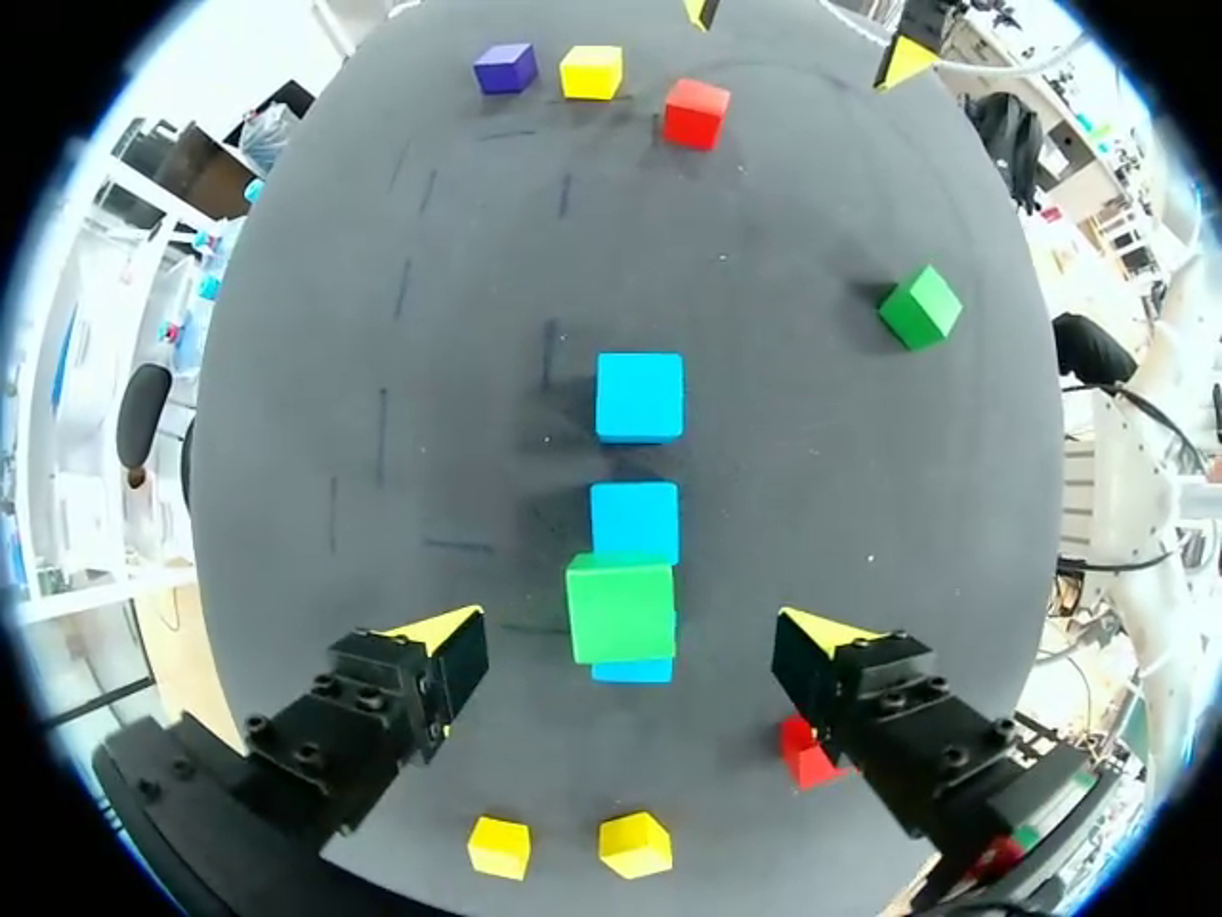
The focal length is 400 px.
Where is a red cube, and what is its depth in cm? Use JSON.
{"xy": [694, 128], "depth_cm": 15.8}
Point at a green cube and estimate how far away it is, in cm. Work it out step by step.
Location: (621, 591)
Edge pixels: (570, 610), (673, 602)
Apparent size = sqrt((673 - 570)**2 + (610 - 602)**2) = 103 px
Physical size ~ 3.0 cm
Distance = focal length * physical size / apparent size = 400 * 3.0 / 103 = 11.7 cm
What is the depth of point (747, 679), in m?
0.167
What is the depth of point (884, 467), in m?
0.169
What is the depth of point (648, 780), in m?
0.165
